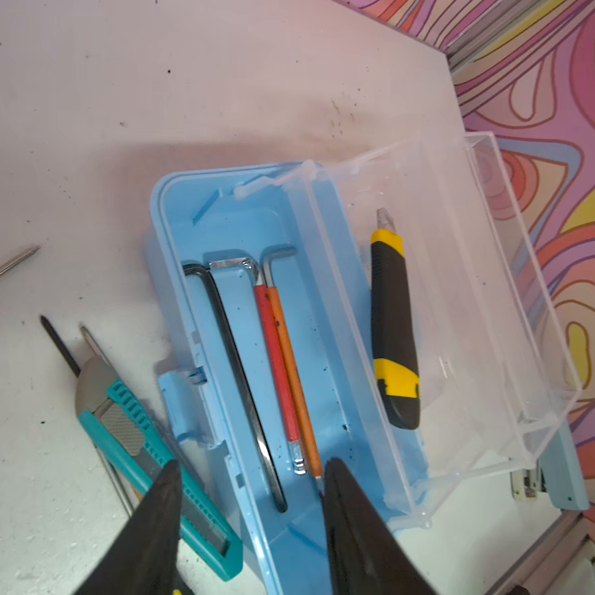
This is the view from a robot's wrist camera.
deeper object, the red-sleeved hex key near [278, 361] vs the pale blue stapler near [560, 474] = pale blue stapler
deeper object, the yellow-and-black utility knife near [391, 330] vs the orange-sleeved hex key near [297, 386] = orange-sleeved hex key
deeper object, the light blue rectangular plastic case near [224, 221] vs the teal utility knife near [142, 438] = light blue rectangular plastic case
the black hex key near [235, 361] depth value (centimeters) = 27.0
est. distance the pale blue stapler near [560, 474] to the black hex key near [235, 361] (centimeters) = 43.9
